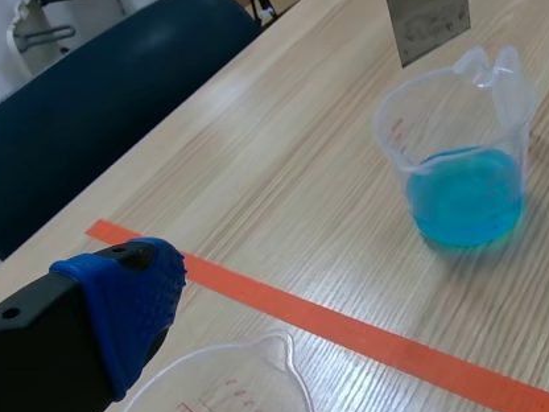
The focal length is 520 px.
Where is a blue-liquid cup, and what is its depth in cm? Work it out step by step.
Position in the image: (452, 128)
Edges: (435, 70), (509, 231)
Apparent size = √((509 - 435)² + (231 - 70)²) = 177 px
True size ≈ 11.2 cm
Depth = focal length · true size / apparent size = 520 · 11.2 / 177 = 32.9 cm
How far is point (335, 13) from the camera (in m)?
0.650
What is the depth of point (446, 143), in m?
0.365
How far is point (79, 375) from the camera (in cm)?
8.5
